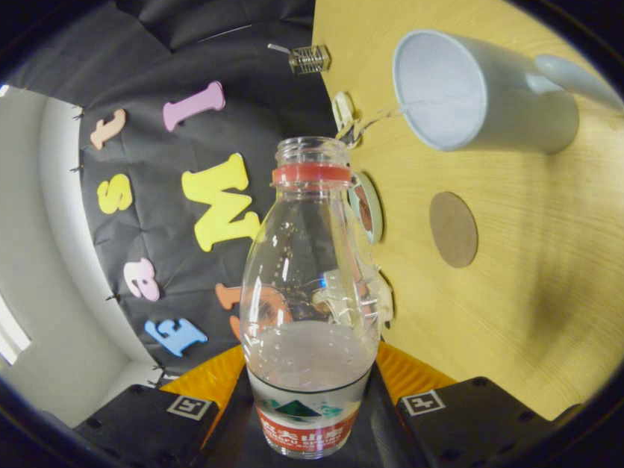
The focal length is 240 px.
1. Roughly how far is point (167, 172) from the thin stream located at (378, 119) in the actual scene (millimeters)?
About 851 millimeters
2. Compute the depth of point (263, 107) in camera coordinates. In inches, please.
About 29.6 inches
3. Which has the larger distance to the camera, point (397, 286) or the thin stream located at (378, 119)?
Point (397, 286)
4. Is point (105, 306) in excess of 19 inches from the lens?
Yes
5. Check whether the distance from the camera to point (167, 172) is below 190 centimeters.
Yes
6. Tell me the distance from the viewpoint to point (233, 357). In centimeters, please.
About 11.0 centimeters
